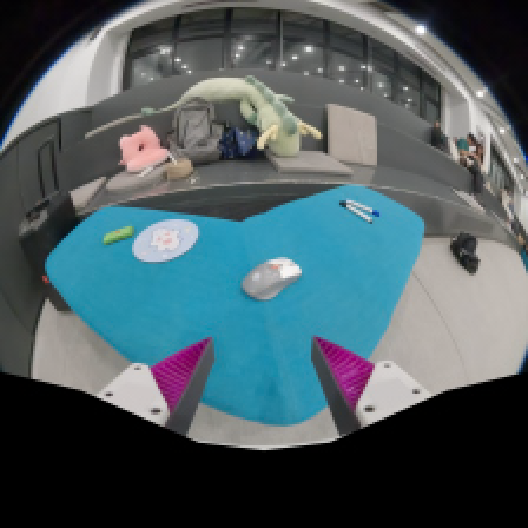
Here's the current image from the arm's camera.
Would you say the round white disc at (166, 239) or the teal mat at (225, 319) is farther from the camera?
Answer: round white disc
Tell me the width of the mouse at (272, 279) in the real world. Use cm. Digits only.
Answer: 5.9
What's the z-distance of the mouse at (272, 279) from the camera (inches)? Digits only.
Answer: 15.2
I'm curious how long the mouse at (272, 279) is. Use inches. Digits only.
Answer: 4.4
